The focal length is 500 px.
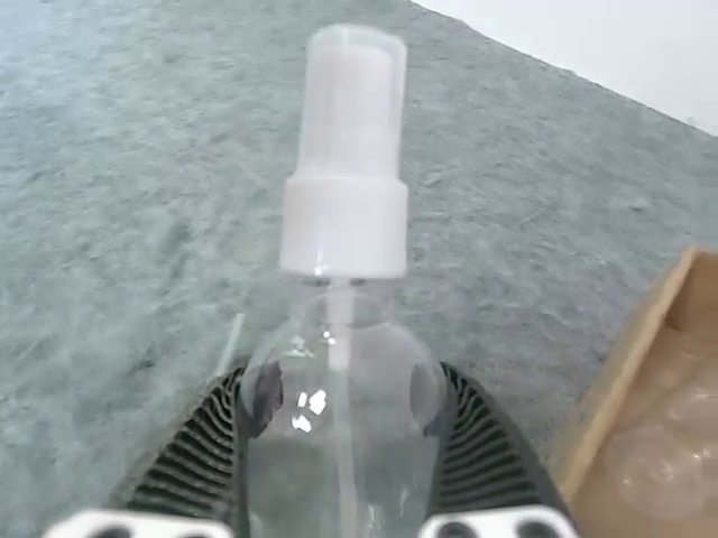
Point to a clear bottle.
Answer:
[337,370]

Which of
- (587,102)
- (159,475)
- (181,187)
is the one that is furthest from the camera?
(587,102)

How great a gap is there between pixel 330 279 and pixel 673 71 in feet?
1.100

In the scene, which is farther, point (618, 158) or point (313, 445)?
point (618, 158)

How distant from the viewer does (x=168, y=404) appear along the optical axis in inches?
8.28

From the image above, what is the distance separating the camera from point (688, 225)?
0.954 ft

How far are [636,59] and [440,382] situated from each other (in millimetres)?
325

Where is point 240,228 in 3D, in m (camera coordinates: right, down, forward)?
(-0.066, -0.022, 0.260)

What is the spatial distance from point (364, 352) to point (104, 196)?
0.715 feet

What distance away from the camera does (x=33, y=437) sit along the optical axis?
201 mm

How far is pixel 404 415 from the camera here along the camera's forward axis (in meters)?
0.106

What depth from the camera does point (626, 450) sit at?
0.703ft

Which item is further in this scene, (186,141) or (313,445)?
(186,141)

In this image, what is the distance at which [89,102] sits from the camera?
1.005 ft

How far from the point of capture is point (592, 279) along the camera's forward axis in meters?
0.260

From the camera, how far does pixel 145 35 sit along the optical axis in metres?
0.348

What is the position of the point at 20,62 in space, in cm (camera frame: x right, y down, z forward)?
(-22.7, -13.6, 32.8)

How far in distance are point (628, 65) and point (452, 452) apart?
34.2 centimetres
